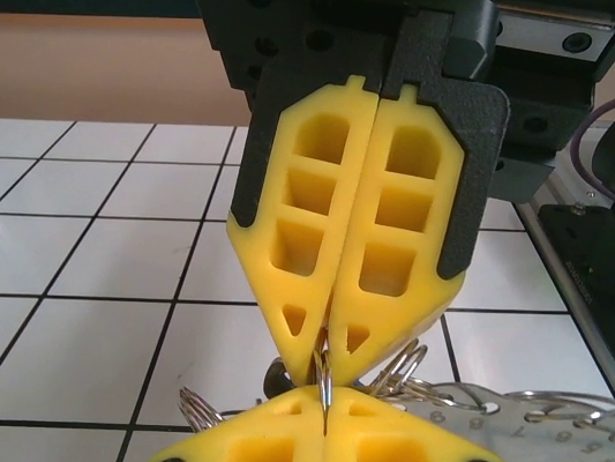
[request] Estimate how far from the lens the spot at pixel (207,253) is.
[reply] It's about 39 cm away.
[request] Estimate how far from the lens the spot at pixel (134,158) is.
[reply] It's about 51 cm away.
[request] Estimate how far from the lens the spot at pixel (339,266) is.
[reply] It's about 9 cm away.
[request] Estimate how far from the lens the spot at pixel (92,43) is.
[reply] It's about 58 cm away.
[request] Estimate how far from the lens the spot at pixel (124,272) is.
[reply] It's about 37 cm away.
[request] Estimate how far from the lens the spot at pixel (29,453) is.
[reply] It's about 25 cm away.
